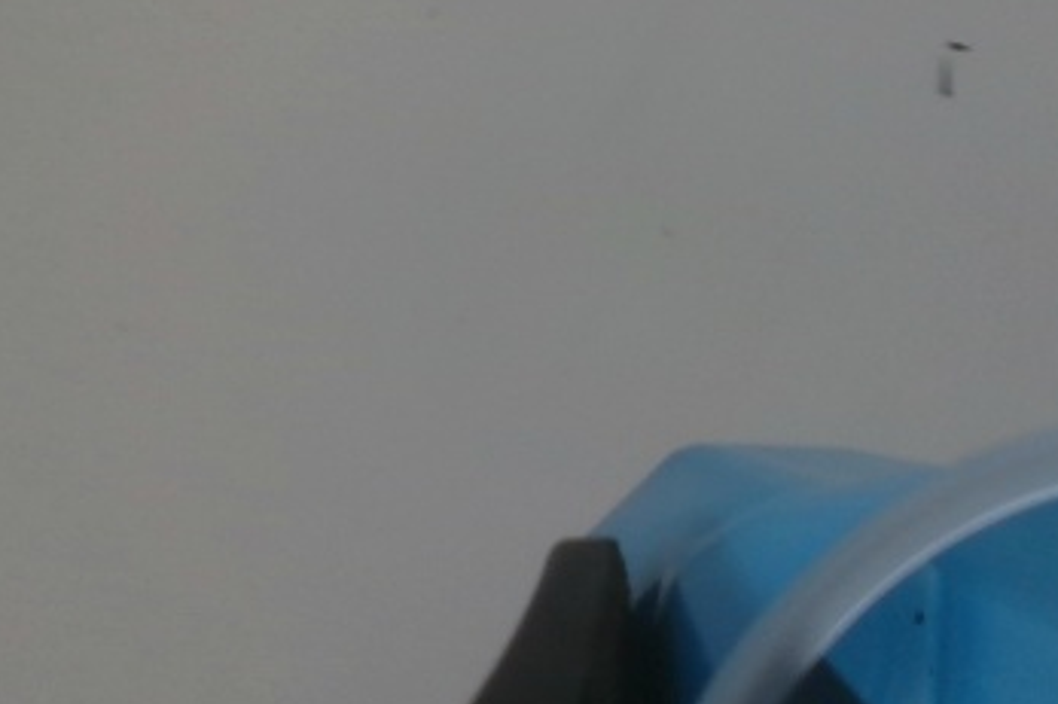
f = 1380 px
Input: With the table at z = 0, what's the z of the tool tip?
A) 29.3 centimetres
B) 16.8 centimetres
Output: B
